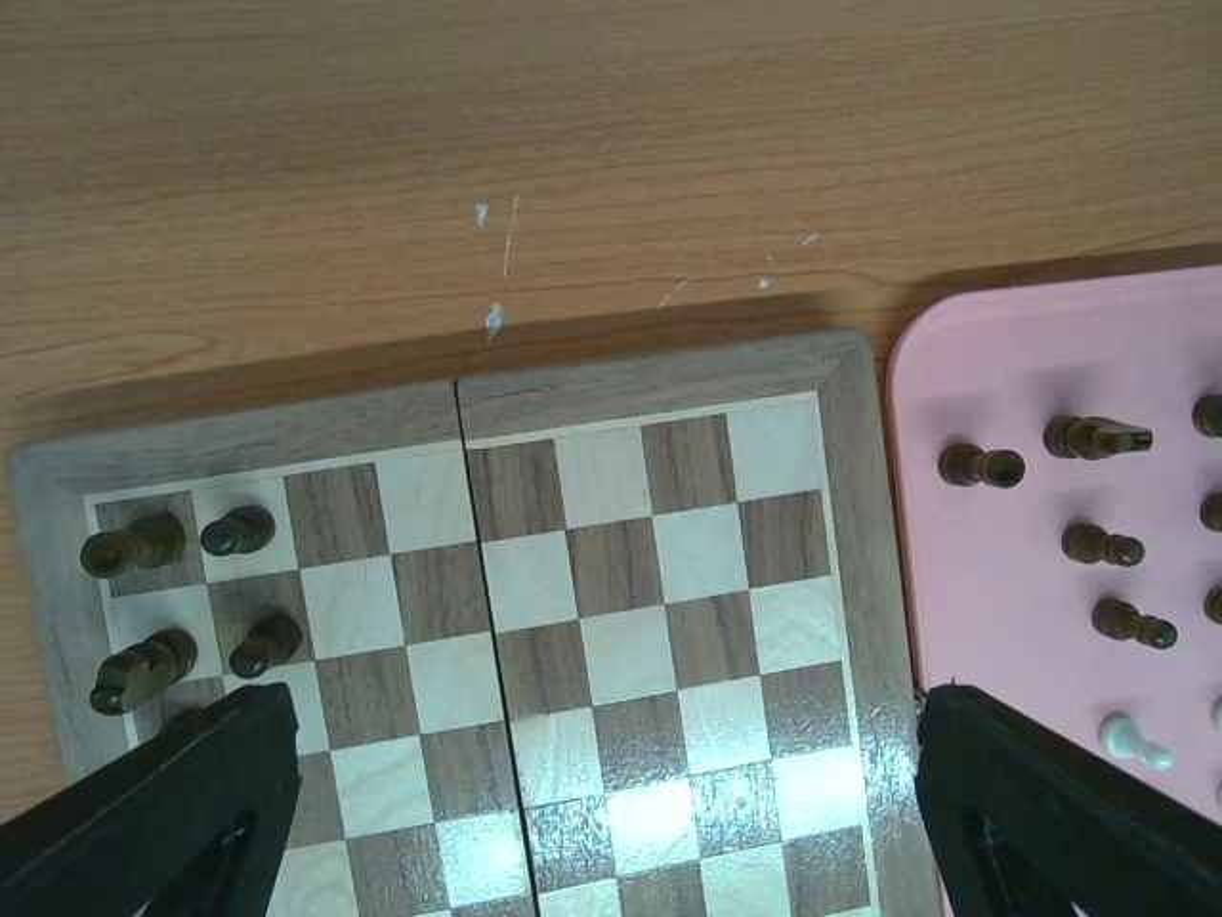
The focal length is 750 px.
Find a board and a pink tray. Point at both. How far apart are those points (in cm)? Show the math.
Board: pixel (600, 677), depth ≈ 25.4 cm
Pink tray: pixel (1127, 348), depth ≈ 29.2 cm
Difference across the image ≈ 23.9 cm
Depth difference = 29.2 - 25.4 = 3.8 cm
Total distance = sqrt(difference across the image^2 + depth difference^2) = sqrt(23.9^2 + 3.8^2) = 24.2 cm
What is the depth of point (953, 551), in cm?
28.8
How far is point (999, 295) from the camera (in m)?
0.28
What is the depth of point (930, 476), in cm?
28.6
